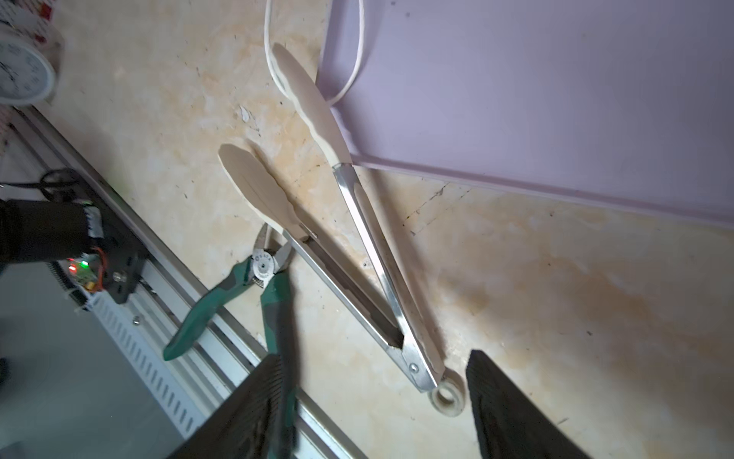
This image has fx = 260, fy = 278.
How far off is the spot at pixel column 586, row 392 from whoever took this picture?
14.0 centimeters
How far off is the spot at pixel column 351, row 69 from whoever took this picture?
19.0 centimeters
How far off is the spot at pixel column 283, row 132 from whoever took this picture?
21.6 centimeters
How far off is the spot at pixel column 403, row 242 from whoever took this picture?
17.7 centimeters
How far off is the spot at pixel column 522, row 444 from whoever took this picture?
6.4 centimeters
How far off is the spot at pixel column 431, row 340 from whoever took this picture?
16.1 centimeters
